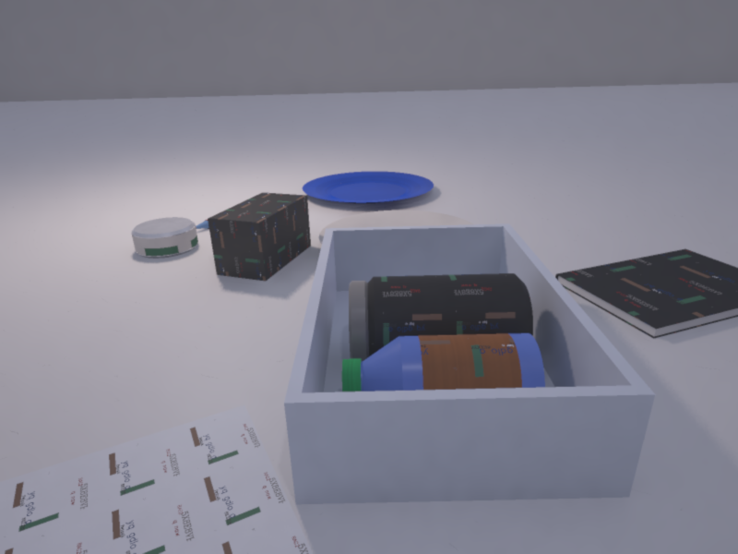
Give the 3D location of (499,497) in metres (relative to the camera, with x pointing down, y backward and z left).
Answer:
(0.132, -0.298, -0.078)

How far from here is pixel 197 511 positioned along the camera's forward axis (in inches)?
11.67

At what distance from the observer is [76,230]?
2.647 feet

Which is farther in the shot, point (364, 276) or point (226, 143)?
point (226, 143)

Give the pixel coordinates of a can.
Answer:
[164, 237]

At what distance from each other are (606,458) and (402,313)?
6.46 inches

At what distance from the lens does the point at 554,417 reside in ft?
0.899

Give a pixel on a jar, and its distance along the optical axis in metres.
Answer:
(434, 308), 0.381 metres

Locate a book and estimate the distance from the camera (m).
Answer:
(660,291), 0.525 m

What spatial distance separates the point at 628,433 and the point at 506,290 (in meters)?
0.139

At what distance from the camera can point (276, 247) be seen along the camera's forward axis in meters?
0.616

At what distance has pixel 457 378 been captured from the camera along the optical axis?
0.327 metres

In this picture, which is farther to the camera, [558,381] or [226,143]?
[226,143]

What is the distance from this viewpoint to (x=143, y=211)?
897mm

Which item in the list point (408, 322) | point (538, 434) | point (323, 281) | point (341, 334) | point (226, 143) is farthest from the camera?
point (226, 143)

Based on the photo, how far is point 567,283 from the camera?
0.561m

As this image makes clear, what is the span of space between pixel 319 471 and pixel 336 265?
0.292 m

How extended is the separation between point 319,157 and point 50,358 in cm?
98.9

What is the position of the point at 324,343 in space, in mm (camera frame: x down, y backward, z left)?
(55, -410, 37)

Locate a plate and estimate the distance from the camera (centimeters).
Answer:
[367,186], 101.0 centimeters

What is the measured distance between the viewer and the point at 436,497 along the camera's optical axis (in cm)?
29.7
